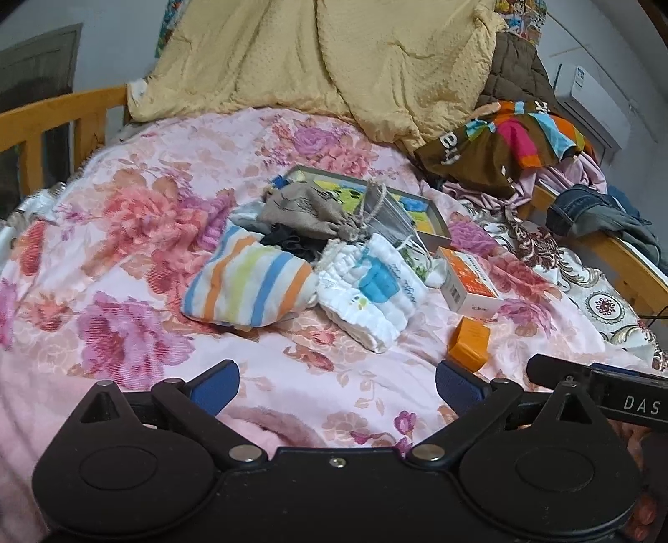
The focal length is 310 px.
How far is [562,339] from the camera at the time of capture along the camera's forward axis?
403 millimetres

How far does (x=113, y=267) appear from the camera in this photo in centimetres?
24.1

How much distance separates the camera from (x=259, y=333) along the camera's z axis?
0.951ft

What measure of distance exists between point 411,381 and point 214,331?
0.631ft

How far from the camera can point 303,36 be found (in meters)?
0.832

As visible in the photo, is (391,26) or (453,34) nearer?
(453,34)

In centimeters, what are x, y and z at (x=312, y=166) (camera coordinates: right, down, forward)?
(-6.8, -31.8, 77.1)

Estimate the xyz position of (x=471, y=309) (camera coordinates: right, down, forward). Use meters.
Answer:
(0.200, 0.031, 0.437)

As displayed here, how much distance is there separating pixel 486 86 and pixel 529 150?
0.343 meters

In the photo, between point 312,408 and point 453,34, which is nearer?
point 312,408

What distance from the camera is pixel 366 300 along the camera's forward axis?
1.157 ft

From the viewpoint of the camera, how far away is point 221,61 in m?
0.806

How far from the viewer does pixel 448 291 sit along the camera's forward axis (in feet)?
1.525

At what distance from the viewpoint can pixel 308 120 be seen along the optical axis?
825 mm

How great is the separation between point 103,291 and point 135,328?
5.2 centimetres

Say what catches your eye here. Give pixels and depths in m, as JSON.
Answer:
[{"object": "floral bed", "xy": [124, 234], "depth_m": 0.267}]

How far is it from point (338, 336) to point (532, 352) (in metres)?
0.257

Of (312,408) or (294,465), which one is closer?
(294,465)
